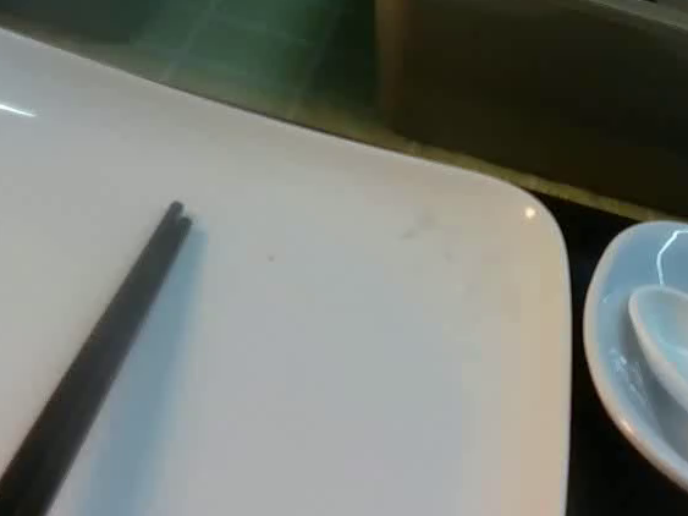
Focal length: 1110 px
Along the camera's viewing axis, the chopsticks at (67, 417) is 0.295 m out.
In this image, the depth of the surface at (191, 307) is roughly 0.332 m.
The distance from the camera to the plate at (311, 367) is 0.322 m.
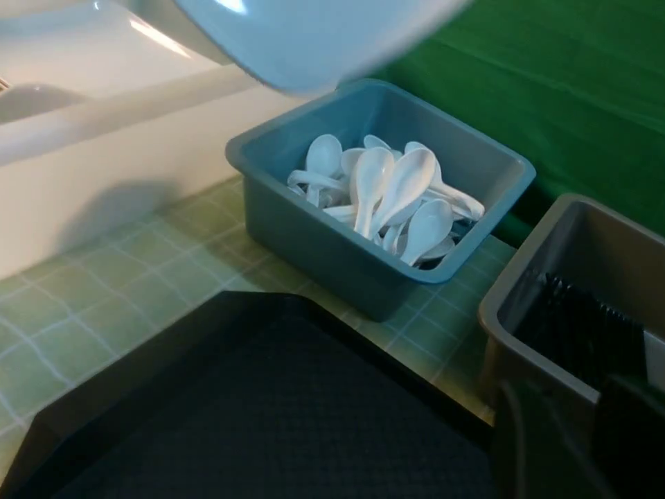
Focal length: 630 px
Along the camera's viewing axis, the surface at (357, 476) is 0.444 m out.
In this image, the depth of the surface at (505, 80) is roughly 0.689 m.
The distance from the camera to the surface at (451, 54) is 0.711 m.
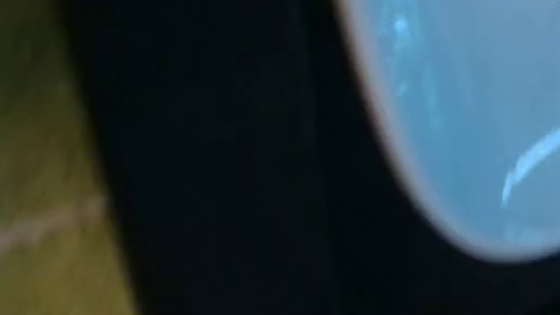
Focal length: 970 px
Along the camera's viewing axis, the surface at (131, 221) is 0.131 m out.
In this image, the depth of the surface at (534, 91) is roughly 0.158 m.
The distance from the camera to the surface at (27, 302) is 0.138 m.
